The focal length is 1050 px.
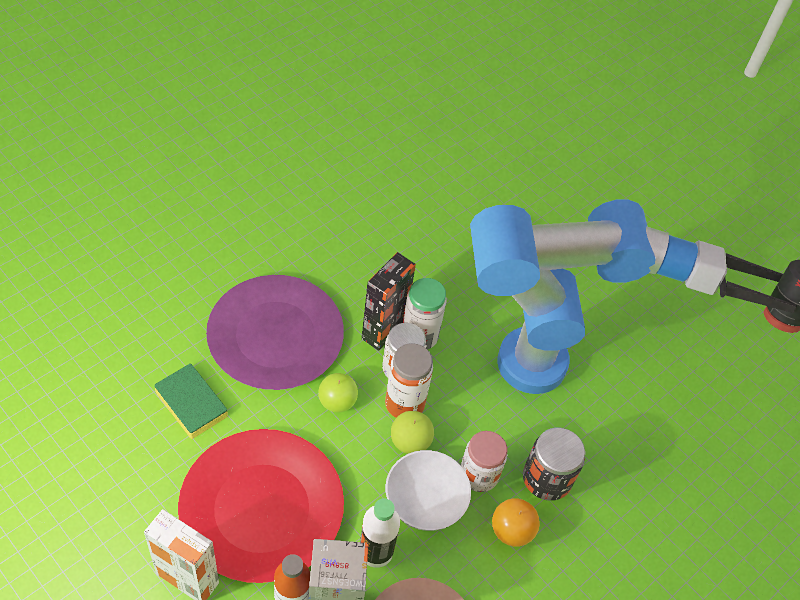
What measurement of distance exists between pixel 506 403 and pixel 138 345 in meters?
0.659

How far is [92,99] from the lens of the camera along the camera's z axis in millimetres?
2185

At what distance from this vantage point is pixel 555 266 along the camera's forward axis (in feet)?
5.440

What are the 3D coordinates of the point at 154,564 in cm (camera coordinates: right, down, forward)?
(-37.2, 40.1, 159.5)

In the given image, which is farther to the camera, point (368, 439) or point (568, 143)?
point (568, 143)

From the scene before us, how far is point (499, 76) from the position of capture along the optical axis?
233.1cm

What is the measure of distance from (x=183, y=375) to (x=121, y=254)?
12.18 inches

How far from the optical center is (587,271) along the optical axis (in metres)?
2.045

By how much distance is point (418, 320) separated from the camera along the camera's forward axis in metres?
1.826

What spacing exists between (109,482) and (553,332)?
764 mm

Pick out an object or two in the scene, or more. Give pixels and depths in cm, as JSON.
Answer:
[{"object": "sponge", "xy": [191, 401], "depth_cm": 177.9}, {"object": "plate", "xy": [275, 332], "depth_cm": 189.9}]

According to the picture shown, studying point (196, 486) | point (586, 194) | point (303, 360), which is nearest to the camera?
point (196, 486)

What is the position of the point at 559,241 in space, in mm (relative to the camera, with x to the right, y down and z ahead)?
(248, -91, 1640)

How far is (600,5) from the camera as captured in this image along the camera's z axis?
2498 millimetres

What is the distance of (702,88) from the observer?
7.763 feet

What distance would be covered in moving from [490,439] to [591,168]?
0.748m

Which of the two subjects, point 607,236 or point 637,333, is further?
point 637,333

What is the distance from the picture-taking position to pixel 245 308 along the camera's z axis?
75.57 inches
